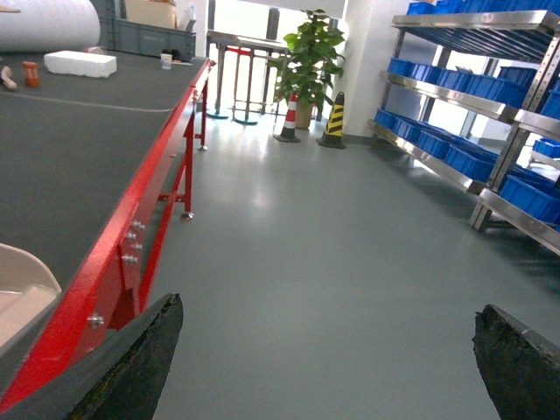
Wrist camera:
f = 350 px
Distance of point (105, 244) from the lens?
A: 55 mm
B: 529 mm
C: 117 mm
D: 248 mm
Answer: B: 529 mm
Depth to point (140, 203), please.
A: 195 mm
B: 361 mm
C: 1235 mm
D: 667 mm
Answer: D: 667 mm
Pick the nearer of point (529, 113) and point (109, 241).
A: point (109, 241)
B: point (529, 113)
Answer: A: point (109, 241)
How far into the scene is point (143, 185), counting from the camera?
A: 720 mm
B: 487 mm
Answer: A: 720 mm
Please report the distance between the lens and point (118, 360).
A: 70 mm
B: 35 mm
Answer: A: 70 mm
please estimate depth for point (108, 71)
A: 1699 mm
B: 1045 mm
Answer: A: 1699 mm
